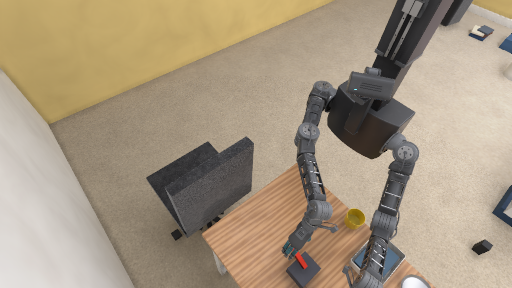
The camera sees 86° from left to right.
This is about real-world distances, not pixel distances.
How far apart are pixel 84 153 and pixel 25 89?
2.328 ft

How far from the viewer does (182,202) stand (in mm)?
1269

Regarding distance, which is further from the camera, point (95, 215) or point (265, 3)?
point (265, 3)

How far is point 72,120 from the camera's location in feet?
9.018

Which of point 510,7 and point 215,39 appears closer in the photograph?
point 215,39

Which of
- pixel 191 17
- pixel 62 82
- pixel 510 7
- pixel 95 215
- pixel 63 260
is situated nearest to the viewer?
pixel 63 260

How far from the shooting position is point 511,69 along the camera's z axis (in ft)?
11.070

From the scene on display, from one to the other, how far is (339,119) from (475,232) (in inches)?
69.81

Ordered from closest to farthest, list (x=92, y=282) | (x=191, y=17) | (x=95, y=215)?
(x=92, y=282) → (x=95, y=215) → (x=191, y=17)

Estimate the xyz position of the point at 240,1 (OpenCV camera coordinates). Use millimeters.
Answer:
(-184, -1690, 3284)

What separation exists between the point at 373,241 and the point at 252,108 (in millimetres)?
2060

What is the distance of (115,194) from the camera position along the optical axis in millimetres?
2285

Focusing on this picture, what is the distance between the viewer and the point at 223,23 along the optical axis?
10.907ft

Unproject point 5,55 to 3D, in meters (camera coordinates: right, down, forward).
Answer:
(-1.935, -0.684, 2.140)

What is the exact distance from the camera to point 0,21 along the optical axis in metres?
1.996

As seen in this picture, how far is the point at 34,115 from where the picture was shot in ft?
7.541

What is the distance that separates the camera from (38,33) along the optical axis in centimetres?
218.9

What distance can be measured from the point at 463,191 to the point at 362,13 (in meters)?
3.071

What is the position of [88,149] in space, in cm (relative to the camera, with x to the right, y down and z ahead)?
(-154.0, 5.1, 254.6)

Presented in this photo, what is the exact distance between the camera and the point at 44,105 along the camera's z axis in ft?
8.414

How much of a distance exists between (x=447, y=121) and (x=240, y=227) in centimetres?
270.8

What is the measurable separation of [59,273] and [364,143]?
1.318 m

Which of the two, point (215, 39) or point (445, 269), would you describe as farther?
point (215, 39)
